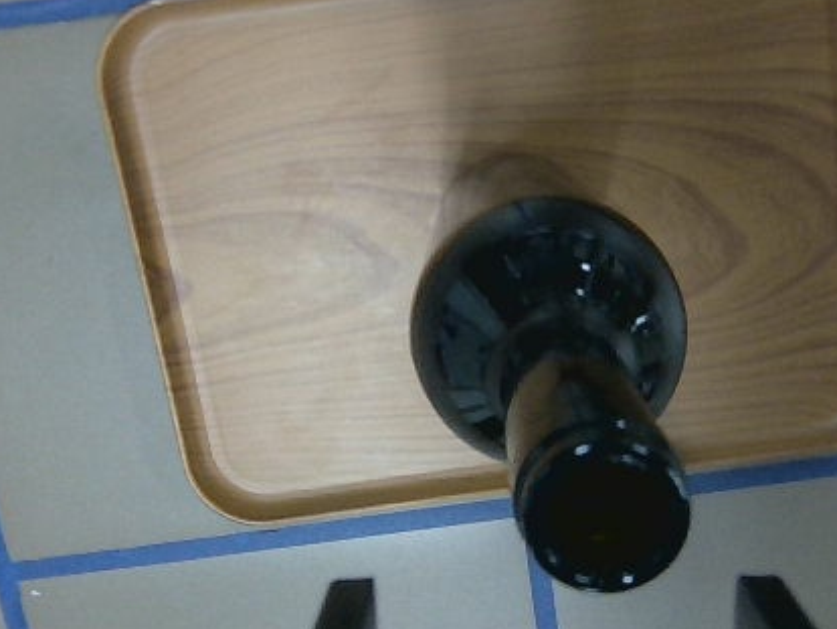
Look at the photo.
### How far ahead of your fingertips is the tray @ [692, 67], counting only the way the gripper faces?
23.0 cm.

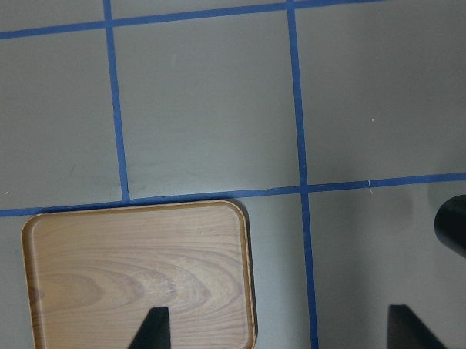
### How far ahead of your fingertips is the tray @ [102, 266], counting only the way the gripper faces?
32.8 cm.

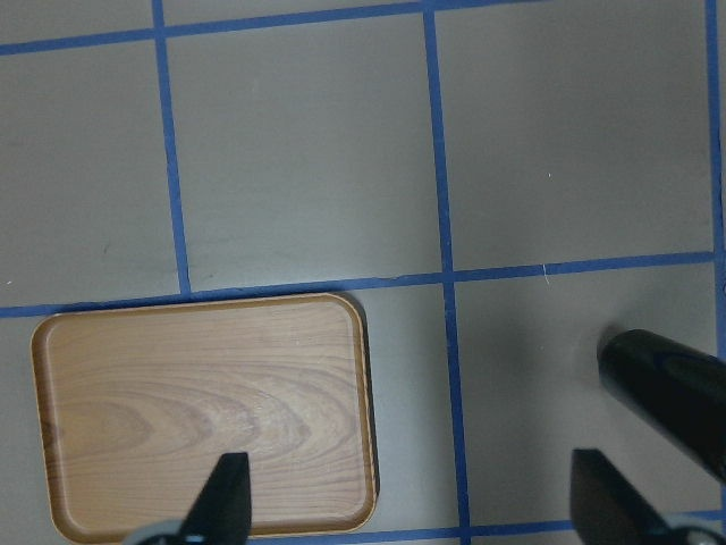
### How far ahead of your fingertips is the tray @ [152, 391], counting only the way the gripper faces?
32.7 cm.

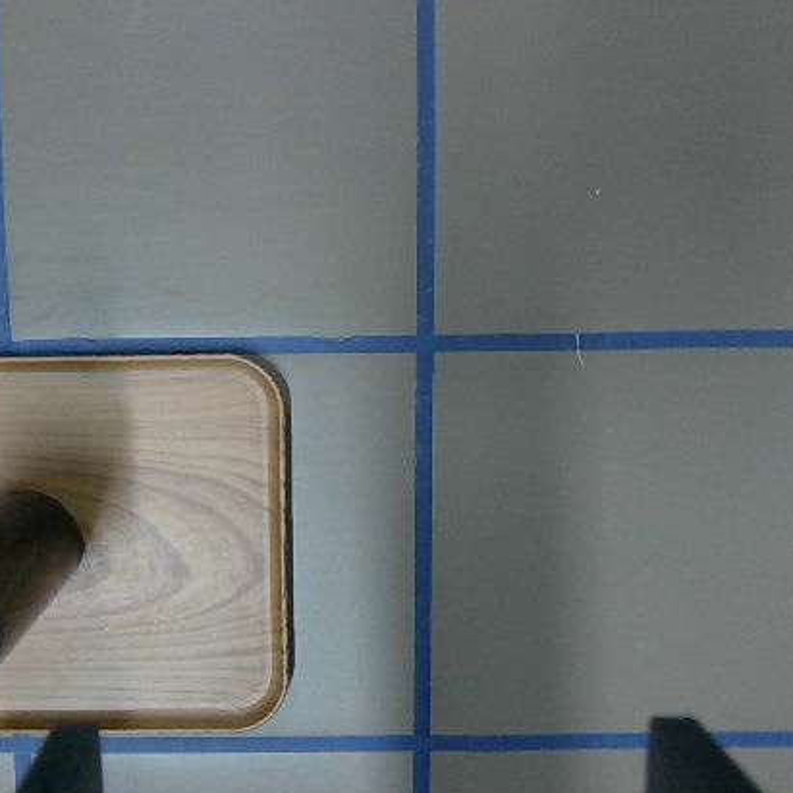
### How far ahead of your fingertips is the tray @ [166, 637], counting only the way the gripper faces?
36.3 cm.

